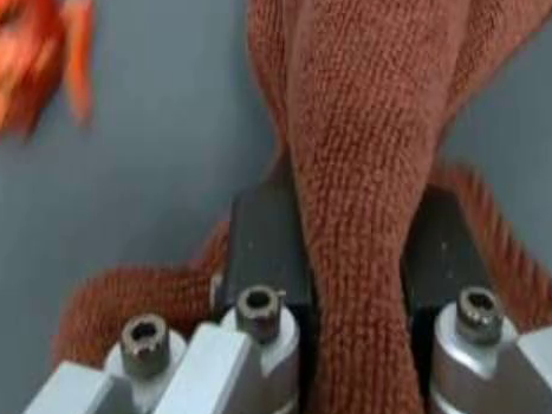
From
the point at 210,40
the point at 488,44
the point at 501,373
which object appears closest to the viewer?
the point at 501,373

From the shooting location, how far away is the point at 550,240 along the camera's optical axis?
180 millimetres

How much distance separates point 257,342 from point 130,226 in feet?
0.247

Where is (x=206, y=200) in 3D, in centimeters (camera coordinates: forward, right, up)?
(16.3, -1.9, 0.1)

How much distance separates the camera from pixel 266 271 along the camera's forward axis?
0.100 m

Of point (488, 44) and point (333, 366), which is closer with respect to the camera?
point (333, 366)

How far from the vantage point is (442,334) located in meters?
0.090

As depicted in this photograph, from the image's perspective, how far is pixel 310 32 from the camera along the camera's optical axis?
113 mm

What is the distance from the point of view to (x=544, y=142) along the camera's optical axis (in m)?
0.195

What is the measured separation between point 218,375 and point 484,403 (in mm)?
40

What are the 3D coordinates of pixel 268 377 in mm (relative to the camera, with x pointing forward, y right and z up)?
(87, -1, -19)

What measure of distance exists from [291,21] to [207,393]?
0.078 metres

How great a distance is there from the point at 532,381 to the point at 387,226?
3.1cm

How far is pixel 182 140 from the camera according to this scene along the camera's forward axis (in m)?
0.170

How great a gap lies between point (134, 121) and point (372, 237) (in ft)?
0.312

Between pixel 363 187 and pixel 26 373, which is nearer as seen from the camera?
pixel 363 187

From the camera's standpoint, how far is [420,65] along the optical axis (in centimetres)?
10.7

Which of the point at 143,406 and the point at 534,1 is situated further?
the point at 534,1

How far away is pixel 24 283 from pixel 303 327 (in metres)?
0.083

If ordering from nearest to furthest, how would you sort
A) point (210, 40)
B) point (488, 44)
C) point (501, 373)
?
1. point (501, 373)
2. point (488, 44)
3. point (210, 40)

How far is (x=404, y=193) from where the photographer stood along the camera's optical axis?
0.101 m

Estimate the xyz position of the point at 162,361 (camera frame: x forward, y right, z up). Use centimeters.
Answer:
(8.8, -1.7, -1.7)

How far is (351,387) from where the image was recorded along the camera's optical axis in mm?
91
